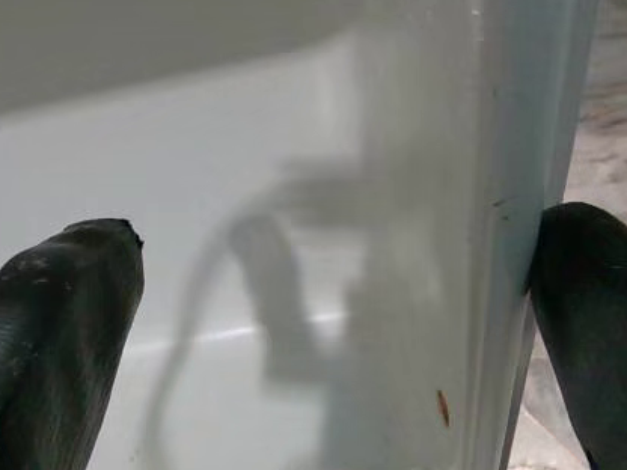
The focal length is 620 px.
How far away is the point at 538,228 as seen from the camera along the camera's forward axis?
0.092 metres

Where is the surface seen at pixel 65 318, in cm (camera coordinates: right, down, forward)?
(-2.8, 1.0, 7.0)

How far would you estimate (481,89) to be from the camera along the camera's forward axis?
0.081 meters

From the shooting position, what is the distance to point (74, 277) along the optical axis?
7.4 centimetres

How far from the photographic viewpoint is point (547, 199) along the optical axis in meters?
0.092

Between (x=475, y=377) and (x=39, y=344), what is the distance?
0.284 ft

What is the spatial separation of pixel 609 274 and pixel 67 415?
67 millimetres

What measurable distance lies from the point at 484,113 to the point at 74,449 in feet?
0.222

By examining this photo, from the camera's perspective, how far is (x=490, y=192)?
0.293 feet

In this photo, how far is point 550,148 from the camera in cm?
8.8

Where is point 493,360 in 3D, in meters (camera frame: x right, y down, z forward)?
(0.033, 0.023, 0.115)

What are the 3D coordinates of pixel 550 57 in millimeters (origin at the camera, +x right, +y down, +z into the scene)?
(31, -23, 80)

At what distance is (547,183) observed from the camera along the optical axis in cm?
9.1

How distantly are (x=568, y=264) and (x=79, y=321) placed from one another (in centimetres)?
6.5

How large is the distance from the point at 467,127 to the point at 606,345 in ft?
0.111

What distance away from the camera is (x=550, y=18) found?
0.252 feet

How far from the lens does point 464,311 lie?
0.114 m
